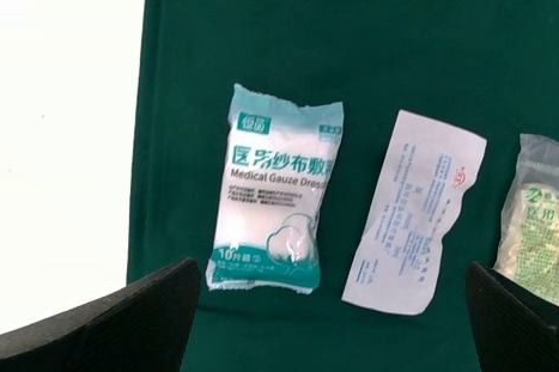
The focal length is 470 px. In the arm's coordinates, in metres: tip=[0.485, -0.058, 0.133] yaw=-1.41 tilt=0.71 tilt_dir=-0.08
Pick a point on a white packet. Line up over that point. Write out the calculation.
White packet: pixel (431, 163)
Going straight down, the gripper lands at: (301, 213)
Gap right in the image ≈ 0.072 m
Gap up in the image ≈ 0.025 m
Image right, in the arm's axes = (cos(yaw), sin(yaw)) = (cos(-1.41), sin(-1.41)) = (0.160, -0.987)
Image up, in the arm's axes = (-sin(yaw), cos(yaw)) = (0.987, 0.160)
Move = gap right × image right + gap up × image up = 0.072 × (0.160, -0.987) + 0.025 × (0.987, 0.160) = (0.036, -0.067) m
Target = tip + move = (0.485, -0.058) + (0.036, -0.067) = (0.521, -0.125) m
Distance to move = √(0.036² + (-0.067)²) = 0.076 m
Lined up before the move (within 0.02 m)? 0.076 ≥ 0.02, so no
